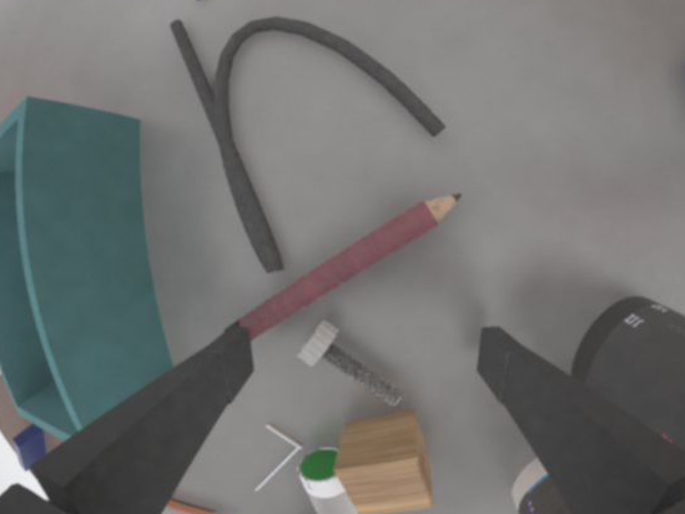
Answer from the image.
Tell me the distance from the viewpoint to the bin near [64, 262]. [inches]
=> about 3.8 inches
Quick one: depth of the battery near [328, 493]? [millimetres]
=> about 125 millimetres
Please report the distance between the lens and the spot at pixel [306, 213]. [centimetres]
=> about 13.1 centimetres
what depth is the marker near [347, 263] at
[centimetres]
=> about 12.0 centimetres
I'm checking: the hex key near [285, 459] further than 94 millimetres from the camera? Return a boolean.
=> true
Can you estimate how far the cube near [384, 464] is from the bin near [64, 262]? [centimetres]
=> about 15.1 centimetres
